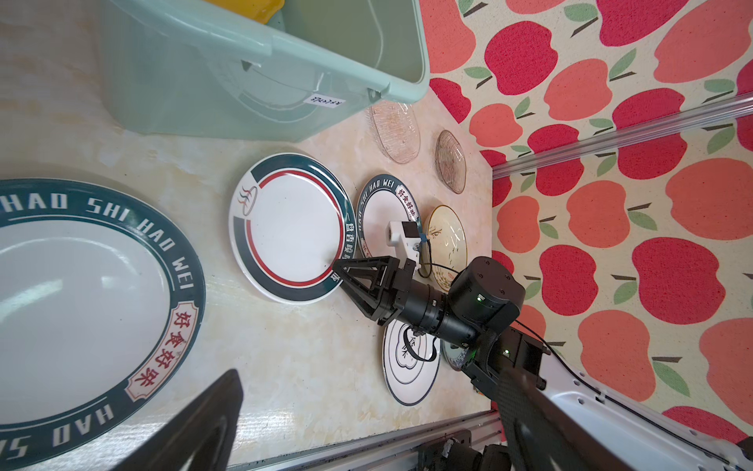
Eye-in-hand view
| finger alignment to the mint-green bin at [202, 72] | left: 101 mm and up: 96 mm |
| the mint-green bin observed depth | 161 mm |
